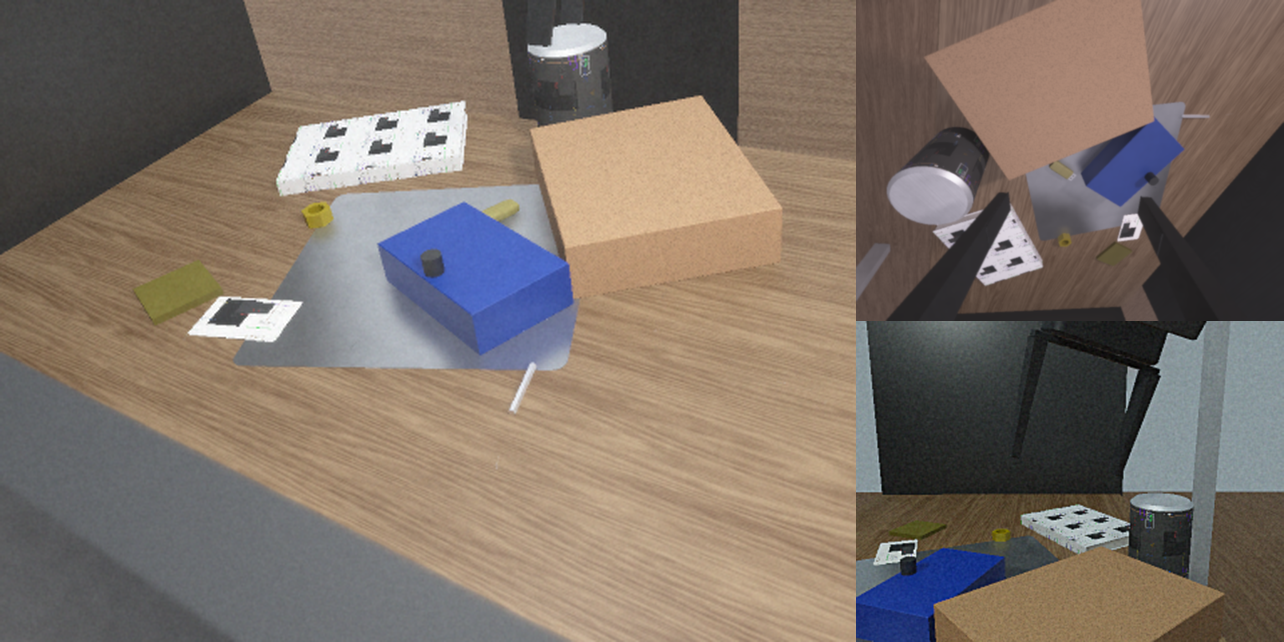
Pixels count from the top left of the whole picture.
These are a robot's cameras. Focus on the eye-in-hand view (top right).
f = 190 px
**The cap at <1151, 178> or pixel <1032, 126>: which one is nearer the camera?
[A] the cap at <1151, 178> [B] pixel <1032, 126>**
[B] pixel <1032, 126>

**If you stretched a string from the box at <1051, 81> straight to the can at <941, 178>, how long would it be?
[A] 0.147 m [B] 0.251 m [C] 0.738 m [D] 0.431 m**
[A] 0.147 m

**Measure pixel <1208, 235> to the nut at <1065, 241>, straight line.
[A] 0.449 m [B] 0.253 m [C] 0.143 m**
[A] 0.449 m

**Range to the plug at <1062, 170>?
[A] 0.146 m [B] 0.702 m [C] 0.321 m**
[C] 0.321 m

